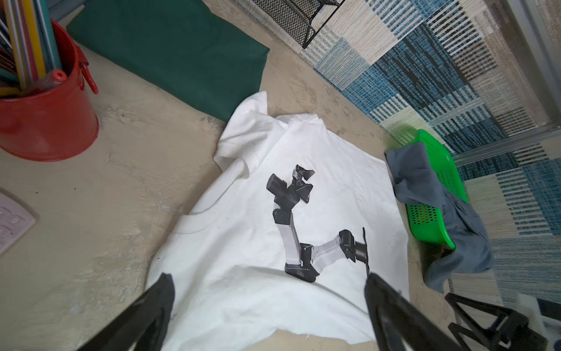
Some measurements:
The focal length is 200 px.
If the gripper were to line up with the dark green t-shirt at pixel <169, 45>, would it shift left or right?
Left.
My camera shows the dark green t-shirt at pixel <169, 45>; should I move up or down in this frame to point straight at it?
Up.
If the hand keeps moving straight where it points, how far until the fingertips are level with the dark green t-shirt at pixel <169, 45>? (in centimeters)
Roughly 33.0cm.
